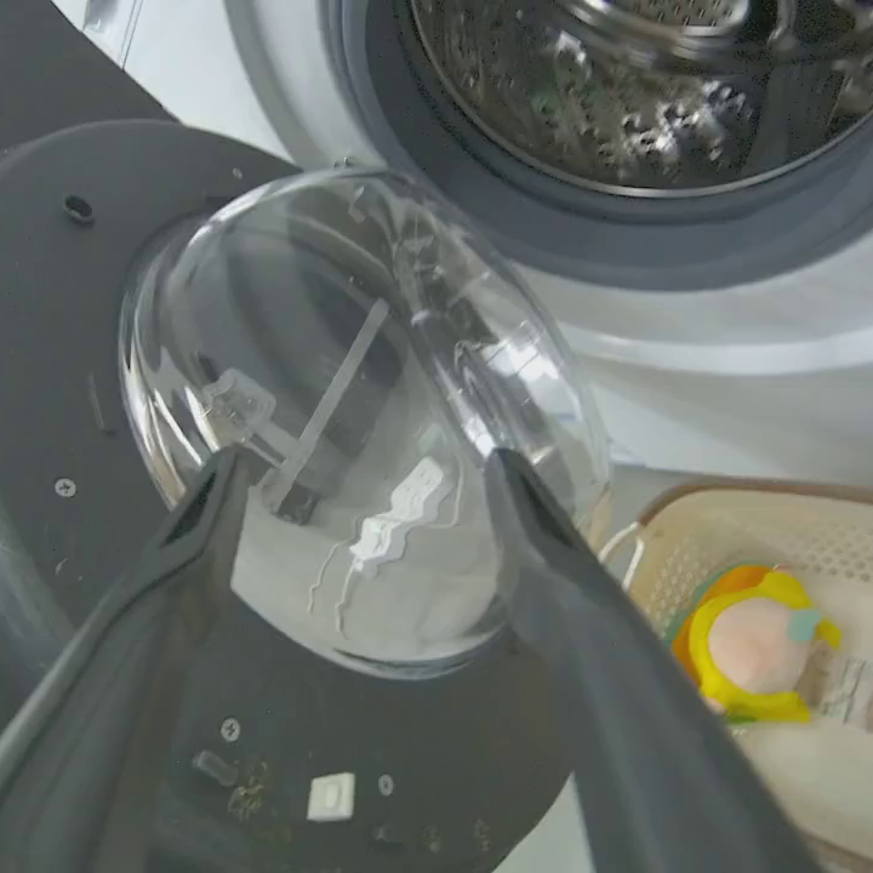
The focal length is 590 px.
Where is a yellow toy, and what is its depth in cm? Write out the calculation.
Position in the image: (749, 632)
Edge pixels: (689, 617), (805, 664)
Span in pixels = √((805 - 689)² + (664 - 617)²) = 125 px
Actual span ≈ 9.2 cm
Distance = focal length × actual span / span in pixels = 590 × 9.2 / 125 = 43.4 cm
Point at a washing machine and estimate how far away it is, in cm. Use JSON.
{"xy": [809, 234], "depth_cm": 33.9}
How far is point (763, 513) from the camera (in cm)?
50.3
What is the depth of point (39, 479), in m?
0.207
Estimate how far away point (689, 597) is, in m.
0.562
